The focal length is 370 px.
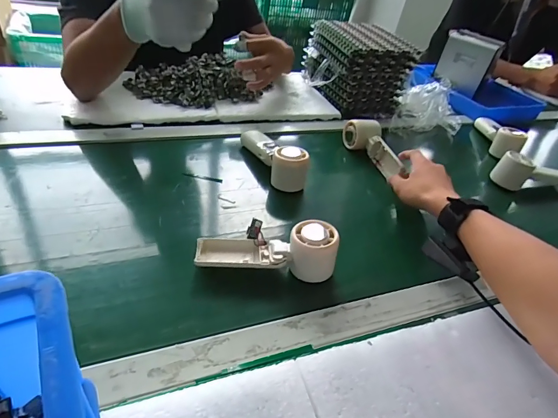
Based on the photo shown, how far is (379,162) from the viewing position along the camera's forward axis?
0.685 m

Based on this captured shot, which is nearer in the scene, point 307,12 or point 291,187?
point 291,187

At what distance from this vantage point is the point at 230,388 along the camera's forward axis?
11.67 inches

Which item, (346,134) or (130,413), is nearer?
(130,413)

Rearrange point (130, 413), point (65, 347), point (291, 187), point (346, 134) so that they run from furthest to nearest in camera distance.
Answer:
point (346, 134) > point (291, 187) > point (130, 413) > point (65, 347)

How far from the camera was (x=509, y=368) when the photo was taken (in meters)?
0.351

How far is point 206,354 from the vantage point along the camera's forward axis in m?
0.351

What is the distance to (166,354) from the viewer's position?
1.138 feet

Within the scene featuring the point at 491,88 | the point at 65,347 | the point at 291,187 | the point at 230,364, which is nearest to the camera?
the point at 65,347

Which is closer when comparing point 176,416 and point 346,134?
point 176,416

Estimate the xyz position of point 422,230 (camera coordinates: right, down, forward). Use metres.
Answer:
(0.229, 0.035, 0.593)

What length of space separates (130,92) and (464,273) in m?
0.692

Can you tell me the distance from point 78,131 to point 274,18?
2260mm

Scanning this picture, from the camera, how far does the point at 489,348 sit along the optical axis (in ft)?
1.202

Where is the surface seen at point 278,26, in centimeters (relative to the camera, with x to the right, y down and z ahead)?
(-0.6, -127.1, 258.6)

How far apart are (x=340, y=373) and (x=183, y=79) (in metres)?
0.645

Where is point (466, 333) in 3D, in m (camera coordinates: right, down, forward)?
(0.190, 0.126, 0.376)

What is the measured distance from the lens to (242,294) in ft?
1.405

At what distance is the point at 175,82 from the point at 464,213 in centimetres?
59.6

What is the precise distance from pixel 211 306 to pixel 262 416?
0.144m

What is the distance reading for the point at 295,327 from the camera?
0.388 metres

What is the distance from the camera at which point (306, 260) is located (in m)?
0.426

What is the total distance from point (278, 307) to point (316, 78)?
644 millimetres
